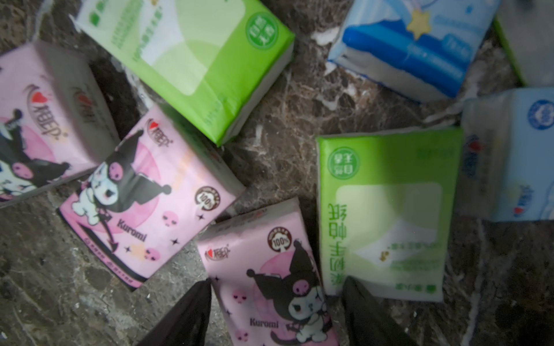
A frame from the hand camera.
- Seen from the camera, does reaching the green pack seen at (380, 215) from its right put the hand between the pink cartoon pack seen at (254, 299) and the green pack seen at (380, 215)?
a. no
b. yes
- a
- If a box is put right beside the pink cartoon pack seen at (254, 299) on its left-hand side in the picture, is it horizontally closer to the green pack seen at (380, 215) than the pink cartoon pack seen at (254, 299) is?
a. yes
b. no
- b
